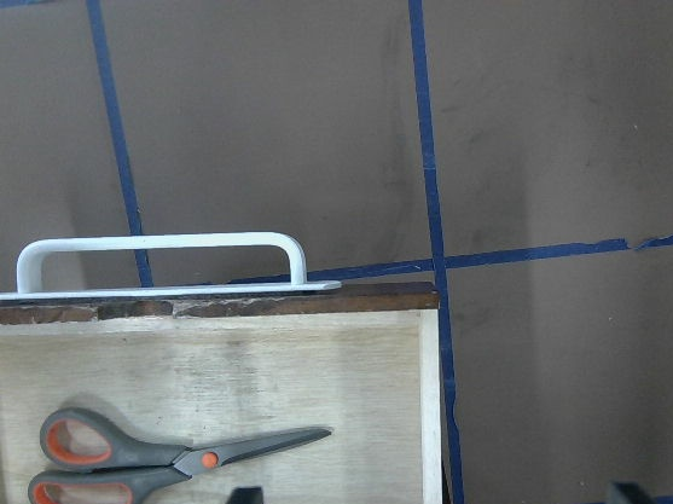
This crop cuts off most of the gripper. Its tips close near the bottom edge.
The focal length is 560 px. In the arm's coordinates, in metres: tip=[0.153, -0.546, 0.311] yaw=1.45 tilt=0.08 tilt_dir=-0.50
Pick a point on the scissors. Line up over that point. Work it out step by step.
Scissors: pixel (111, 476)
Where the gripper would land: (418, 347)
Offset right in the picture ≈ -0.194 m
Offset up in the picture ≈ -0.086 m
Picture right, in the arm's axes = (cos(yaw), sin(yaw)) = (cos(1.45), sin(1.45)) = (0.121, 0.993)
Picture up, in the arm's axes = (-sin(yaw), cos(yaw)) = (-0.993, 0.121)
Move = offset right × picture right + offset up × picture up = -0.194 × (0.121, 0.993) + (-0.086) × (-0.993, 0.121) = (0.062, -0.203) m
Goal = tip + move = (0.153, -0.546) + (0.062, -0.203) = (0.215, -0.749) m
Length of the move = √(0.062² + (-0.203)²) = 0.212 m
Lined up to begin with (within 0.02 m)? 0.212 ≥ 0.02, so no
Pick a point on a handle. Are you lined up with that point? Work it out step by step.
Handle: pixel (119, 450)
Where the gripper would land: (418, 347)
Offset right in the picture ≈ -0.190 m
Offset up in the picture ≈ -0.070 m
Picture right, in the arm's axes = (cos(yaw), sin(yaw)) = (cos(1.45), sin(1.45)) = (0.121, 0.993)
Picture up, in the arm's axes = (-sin(yaw), cos(yaw)) = (-0.993, 0.121)
Move = offset right × picture right + offset up × picture up = -0.190 × (0.121, 0.993) + (-0.070) × (-0.993, 0.121) = (0.047, -0.197) m
Goal = tip + move = (0.153, -0.546) + (0.047, -0.197) = (0.200, -0.743) m
Length of the move = √(0.047² + (-0.197)²) = 0.203 m
Lined up (within 0.02 m)? 0.203 ≥ 0.02, so no
